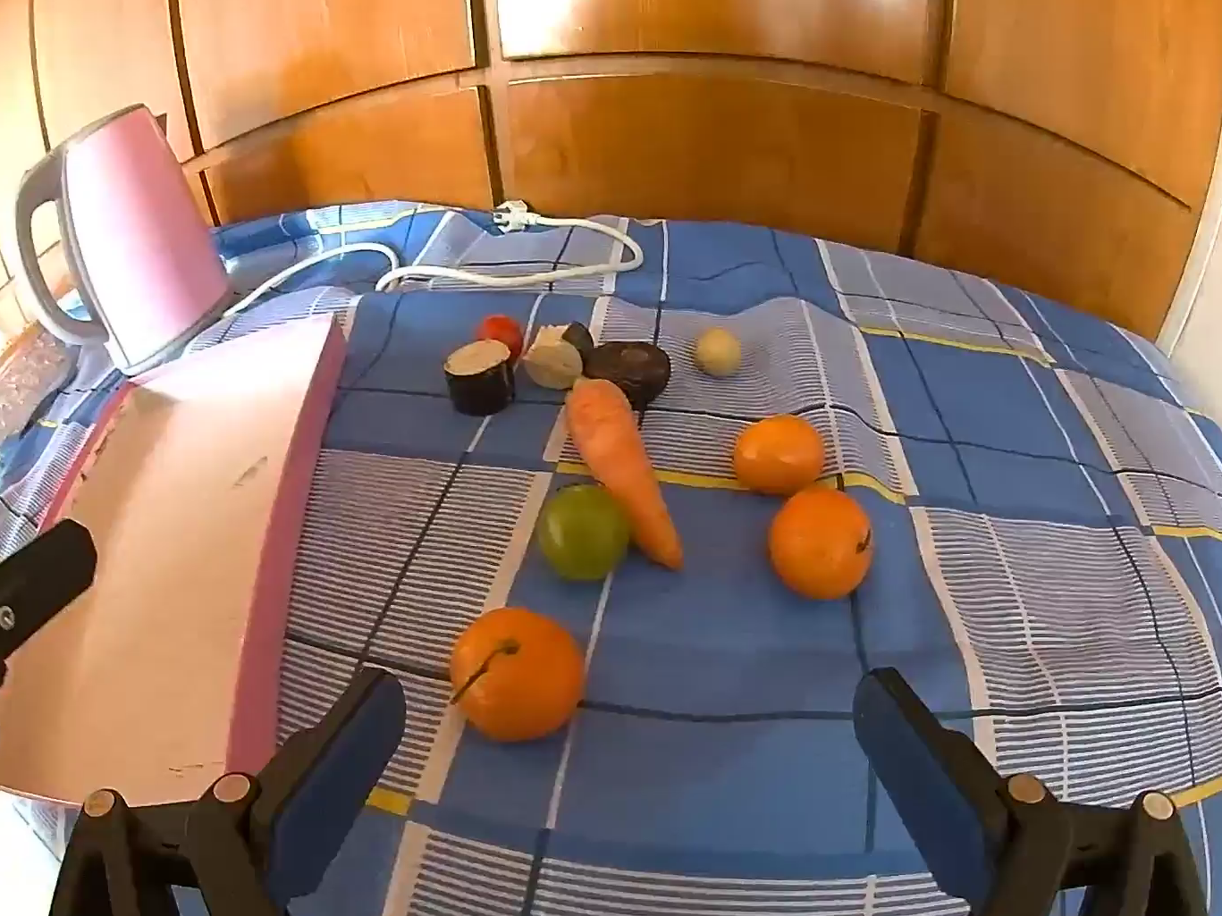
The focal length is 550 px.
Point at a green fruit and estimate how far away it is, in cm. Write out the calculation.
Position in the image: (584, 534)
Endpoints: (549, 498), (615, 565)
Apparent span = √((615 - 549)² + (565 - 498)²) = 94 px
Real span ≈ 3.3 cm
Depth = focal length × real span / apparent span = 550 × 3.3 / 94 = 19.3 cm
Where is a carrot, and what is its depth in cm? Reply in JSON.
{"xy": [598, 410], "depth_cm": 23.0}
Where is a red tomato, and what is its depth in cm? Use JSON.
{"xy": [504, 329], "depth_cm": 29.1}
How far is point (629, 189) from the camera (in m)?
0.432
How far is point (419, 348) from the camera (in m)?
0.309
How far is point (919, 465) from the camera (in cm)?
24.0
